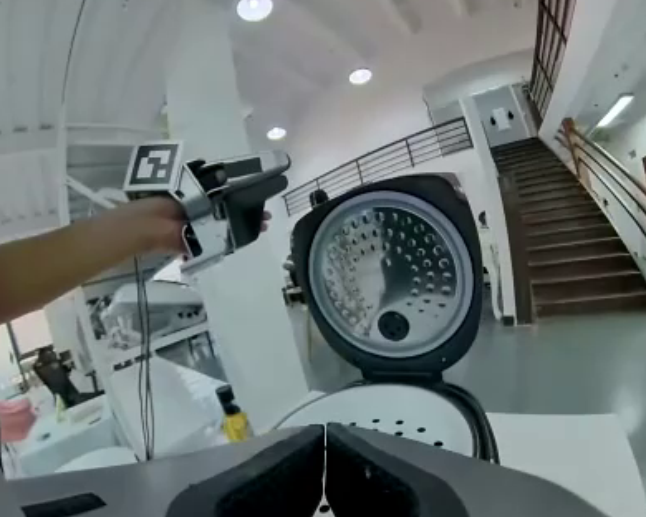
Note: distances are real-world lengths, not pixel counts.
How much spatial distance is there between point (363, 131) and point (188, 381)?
23.977 ft

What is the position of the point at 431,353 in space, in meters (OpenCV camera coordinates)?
(0.151, 0.127, 0.310)

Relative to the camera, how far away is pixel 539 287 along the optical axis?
79.13 inches

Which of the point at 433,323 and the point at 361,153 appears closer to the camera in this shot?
the point at 433,323

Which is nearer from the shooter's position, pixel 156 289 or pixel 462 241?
pixel 462 241

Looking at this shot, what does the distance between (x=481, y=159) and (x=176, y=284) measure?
2.40m

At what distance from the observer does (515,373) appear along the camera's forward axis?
1.23m

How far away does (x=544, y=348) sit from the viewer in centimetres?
136.2

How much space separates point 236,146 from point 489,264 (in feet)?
7.58

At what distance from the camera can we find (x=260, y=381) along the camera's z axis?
0.89 metres

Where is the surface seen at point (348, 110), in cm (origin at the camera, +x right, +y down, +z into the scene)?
(72.1, -432.6, 693.6)

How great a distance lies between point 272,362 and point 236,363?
0.478ft

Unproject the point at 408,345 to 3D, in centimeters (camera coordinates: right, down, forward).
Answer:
(12.4, 12.2, 33.3)

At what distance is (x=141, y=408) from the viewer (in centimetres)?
105.6

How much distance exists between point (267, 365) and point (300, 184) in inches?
304.33

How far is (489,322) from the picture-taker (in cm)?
214.2

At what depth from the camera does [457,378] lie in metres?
1.41

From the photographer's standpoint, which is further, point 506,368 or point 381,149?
point 381,149

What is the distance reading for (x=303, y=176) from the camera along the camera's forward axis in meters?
8.01

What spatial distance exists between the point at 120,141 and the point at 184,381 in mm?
1413

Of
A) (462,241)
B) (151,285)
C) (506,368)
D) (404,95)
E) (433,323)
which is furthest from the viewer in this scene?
(404,95)

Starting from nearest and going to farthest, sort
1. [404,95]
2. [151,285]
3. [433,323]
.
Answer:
[433,323] → [151,285] → [404,95]

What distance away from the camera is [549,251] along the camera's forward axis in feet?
7.31
